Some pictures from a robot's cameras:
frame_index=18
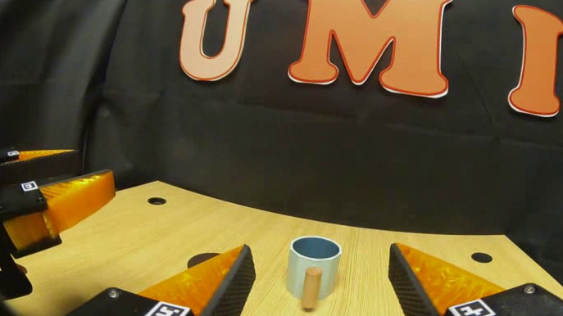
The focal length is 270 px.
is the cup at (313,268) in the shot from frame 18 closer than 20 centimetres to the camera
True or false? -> False
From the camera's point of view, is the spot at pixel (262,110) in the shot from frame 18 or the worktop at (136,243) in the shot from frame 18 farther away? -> The spot at pixel (262,110) in the shot from frame 18
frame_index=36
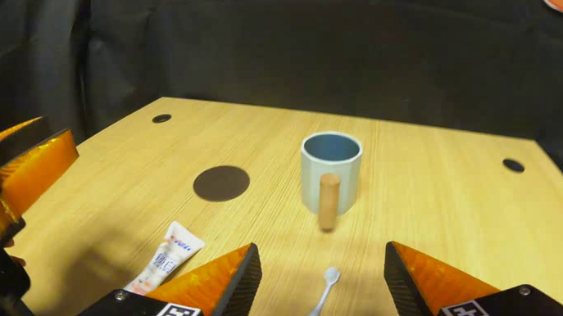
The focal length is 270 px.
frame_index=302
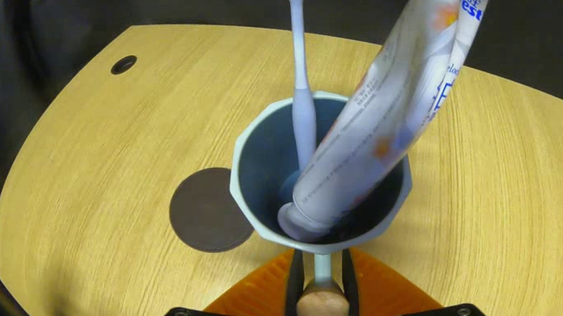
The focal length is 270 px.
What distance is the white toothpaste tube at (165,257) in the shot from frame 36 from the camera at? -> Around 24 centimetres
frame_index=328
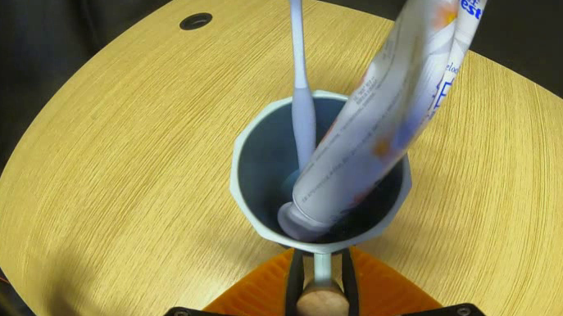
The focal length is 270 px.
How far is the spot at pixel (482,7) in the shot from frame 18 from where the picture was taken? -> Around 36 centimetres
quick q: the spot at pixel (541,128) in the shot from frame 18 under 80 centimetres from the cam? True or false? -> True
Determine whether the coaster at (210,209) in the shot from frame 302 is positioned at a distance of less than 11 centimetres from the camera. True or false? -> False
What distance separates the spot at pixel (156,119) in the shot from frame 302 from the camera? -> Around 29 centimetres
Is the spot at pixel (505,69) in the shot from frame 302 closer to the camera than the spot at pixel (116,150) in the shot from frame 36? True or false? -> True
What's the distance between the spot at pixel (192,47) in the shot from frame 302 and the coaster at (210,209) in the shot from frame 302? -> Around 29 centimetres
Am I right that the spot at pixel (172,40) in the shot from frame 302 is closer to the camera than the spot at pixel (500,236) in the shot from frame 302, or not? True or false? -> False
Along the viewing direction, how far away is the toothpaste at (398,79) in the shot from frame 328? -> Around 8 centimetres
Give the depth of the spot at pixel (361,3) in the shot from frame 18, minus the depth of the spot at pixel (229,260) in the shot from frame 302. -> 26 centimetres
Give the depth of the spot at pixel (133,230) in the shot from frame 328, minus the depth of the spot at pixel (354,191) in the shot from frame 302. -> 10 centimetres
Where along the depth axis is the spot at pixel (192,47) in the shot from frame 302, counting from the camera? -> Around 37 centimetres
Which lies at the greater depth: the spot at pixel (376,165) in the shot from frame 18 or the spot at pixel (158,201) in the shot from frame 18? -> The spot at pixel (158,201) in the shot from frame 18
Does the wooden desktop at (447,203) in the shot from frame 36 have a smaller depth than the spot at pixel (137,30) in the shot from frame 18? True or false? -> True
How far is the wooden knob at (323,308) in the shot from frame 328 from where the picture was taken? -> Around 9 centimetres
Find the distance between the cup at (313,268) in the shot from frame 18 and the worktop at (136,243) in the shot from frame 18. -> Around 35 centimetres
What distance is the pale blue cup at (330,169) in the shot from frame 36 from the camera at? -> Around 29 centimetres
